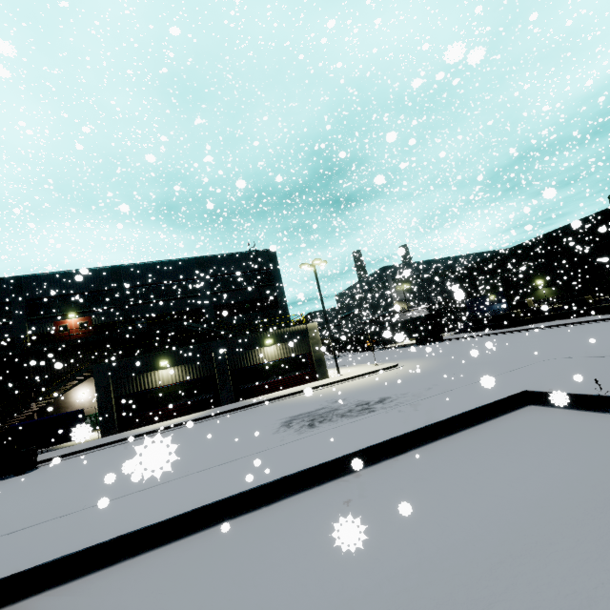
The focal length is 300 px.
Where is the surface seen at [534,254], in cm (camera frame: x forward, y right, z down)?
(4244, 3189, -696)

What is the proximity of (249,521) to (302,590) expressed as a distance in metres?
2.51

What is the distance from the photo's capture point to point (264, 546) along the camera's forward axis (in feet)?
17.9

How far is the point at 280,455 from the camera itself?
8773 mm

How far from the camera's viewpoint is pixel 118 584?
17.4ft

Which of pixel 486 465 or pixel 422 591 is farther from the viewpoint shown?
pixel 486 465

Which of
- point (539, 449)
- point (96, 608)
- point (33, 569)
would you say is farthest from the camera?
point (539, 449)

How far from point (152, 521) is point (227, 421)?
1143 cm

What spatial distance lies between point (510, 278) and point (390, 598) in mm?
41789

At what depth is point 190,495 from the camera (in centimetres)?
734

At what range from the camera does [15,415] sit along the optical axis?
1909 centimetres

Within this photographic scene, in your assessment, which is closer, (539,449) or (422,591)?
(422,591)

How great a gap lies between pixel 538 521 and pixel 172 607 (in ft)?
18.4

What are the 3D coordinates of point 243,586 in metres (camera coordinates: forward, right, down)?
(4.59, -0.93, 4.24)

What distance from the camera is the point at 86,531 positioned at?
6.63 meters

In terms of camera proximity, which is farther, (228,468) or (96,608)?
(228,468)

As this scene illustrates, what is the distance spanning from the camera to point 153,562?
5727mm

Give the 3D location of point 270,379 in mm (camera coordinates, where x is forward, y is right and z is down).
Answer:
(24922, -2843, 6114)

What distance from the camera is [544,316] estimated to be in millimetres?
32250

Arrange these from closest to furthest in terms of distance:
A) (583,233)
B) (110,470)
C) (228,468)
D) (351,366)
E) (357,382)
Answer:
(228,468) < (110,470) < (357,382) < (351,366) < (583,233)

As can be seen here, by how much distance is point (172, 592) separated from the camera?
190 inches

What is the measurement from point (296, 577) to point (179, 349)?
69.0ft

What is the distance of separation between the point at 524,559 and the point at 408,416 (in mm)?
5765
